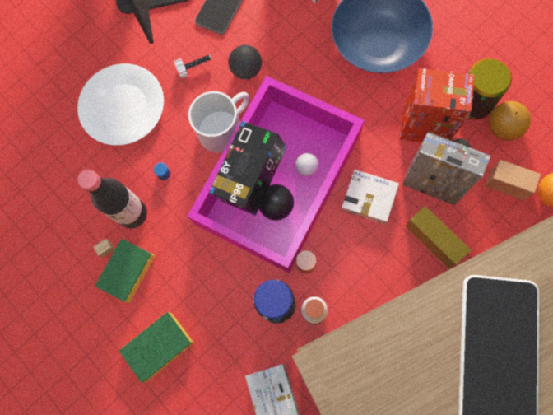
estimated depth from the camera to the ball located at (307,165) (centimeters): 106.6
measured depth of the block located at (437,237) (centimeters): 101.1
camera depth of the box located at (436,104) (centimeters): 95.1
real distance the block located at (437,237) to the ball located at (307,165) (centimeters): 26.3
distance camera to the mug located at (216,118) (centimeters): 114.2
